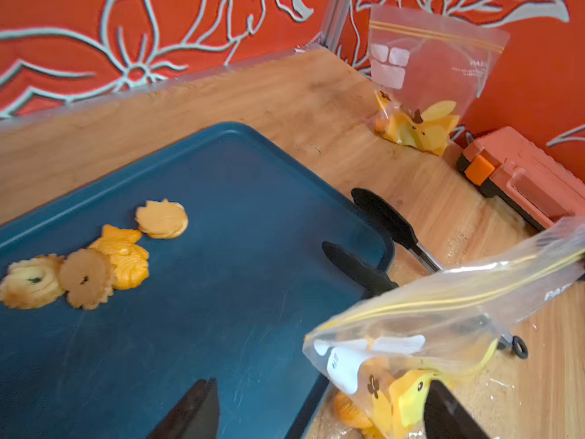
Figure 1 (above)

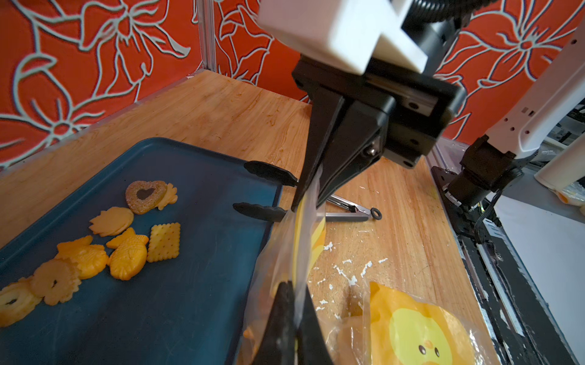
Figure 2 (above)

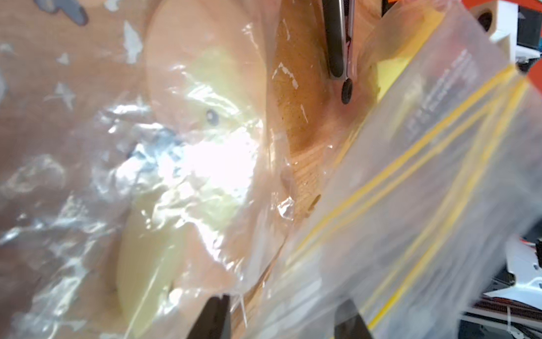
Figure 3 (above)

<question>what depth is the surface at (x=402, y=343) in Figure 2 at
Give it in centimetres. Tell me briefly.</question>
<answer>Close to 21.1 centimetres.</answer>
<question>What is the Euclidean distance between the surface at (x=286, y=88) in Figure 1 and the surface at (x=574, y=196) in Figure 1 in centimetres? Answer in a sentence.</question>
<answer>It's about 51.8 centimetres.</answer>
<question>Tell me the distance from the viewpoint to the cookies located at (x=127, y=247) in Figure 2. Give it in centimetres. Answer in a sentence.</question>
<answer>It's about 23.8 centimetres away.</answer>
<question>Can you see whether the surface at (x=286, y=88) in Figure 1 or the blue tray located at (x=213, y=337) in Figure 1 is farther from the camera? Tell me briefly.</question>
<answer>Farther: the surface at (x=286, y=88) in Figure 1</answer>
